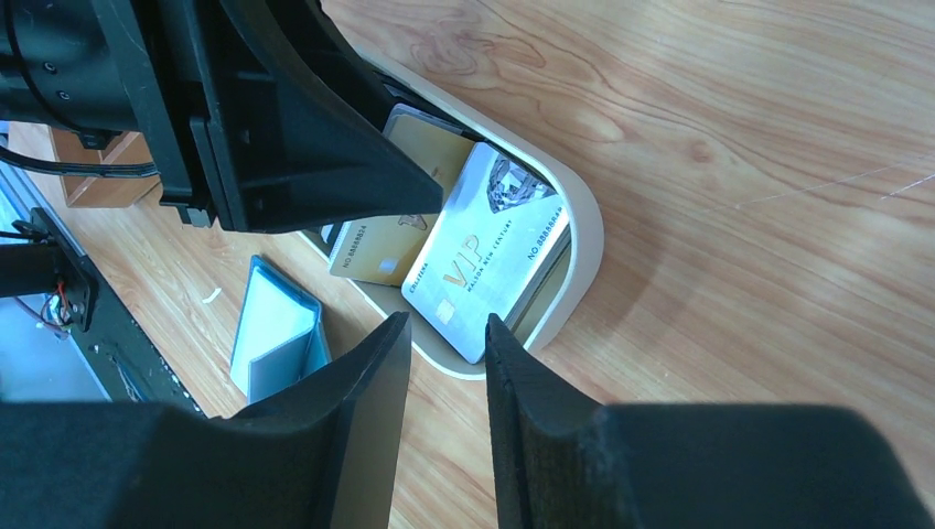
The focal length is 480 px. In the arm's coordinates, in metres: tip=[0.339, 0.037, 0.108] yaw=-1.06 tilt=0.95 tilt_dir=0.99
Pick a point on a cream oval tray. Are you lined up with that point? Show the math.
Cream oval tray: at (569, 280)
Where the gripper would land if lowered vertically: (525, 301)
Gap right in the picture ≈ 0.024 m
Gap up in the picture ≈ 0.012 m
Picture right, in the arm's axes = (cos(yaw), sin(yaw)) = (cos(-1.06), sin(-1.06)) = (0.489, -0.872)
Picture up, in the arm's axes = (-sin(yaw), cos(yaw)) = (0.872, 0.489)
Move = gap right × picture right + gap up × picture up = 0.024 × (0.489, -0.872) + 0.012 × (0.872, 0.489) = (0.022, -0.015) m
New position = tip + move = (0.339, 0.037) + (0.022, -0.015) = (0.361, 0.022) m
Distance to move = √(0.022² + (-0.015)²) = 0.027 m
Lined up (within 0.02 m)? 0.027 ≥ 0.02, so no
